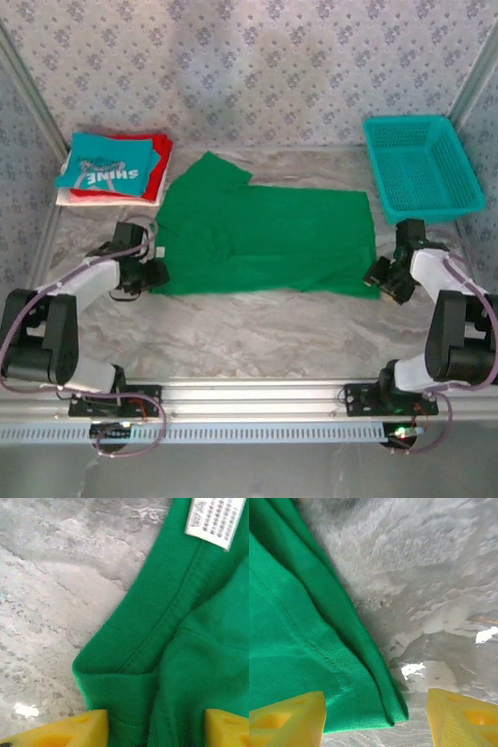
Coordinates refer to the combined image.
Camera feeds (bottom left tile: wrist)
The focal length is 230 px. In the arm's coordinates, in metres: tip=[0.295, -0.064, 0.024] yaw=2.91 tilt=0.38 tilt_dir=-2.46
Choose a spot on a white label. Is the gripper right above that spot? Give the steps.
White label: at (216, 518)
Spot straight below the gripper: (155, 721)
Offset right in the image ≈ 0.025 m
Offset up in the image ≈ 0.081 m
Image right, in the arm's axes = (cos(yaw), sin(yaw)) = (cos(2.91), sin(2.91)) = (-0.973, 0.230)
Image up, in the arm's axes = (-sin(yaw), cos(yaw)) = (-0.230, -0.973)
Move = offset right · image right + offset up · image up = 0.025 · (-0.973, 0.230) + 0.081 · (-0.230, -0.973) = (-0.043, -0.073) m
New position = tip + move = (0.295, -0.064) + (-0.043, -0.073) = (0.252, -0.137) m
Length of the move = √((-0.043)² + (-0.073)²) = 0.085 m
Lined up (within 0.02 m)? 0.085 ≥ 0.02, so no
